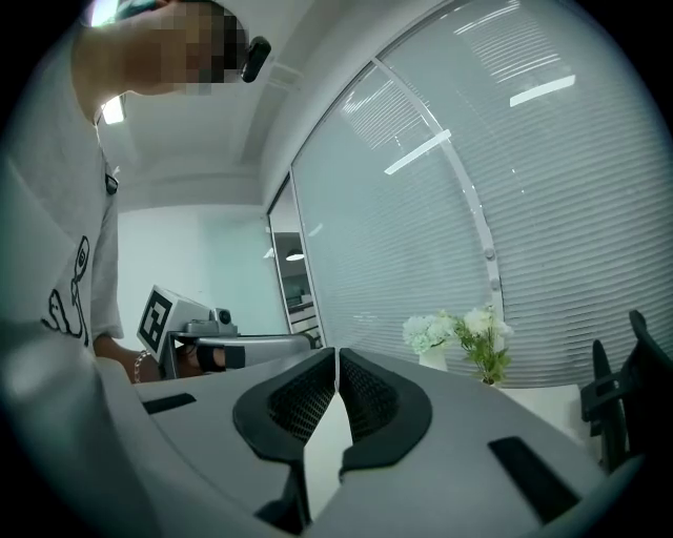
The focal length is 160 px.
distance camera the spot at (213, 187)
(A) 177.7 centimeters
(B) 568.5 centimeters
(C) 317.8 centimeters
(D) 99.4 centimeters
A
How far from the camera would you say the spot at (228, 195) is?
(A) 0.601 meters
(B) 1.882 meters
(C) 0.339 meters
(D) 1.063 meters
B
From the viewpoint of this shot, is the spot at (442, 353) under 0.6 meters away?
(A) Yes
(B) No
A
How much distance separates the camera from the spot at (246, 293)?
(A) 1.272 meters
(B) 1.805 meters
B
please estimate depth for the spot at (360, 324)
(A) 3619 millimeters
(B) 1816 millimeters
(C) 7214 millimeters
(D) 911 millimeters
D
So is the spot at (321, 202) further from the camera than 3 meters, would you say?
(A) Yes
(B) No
B
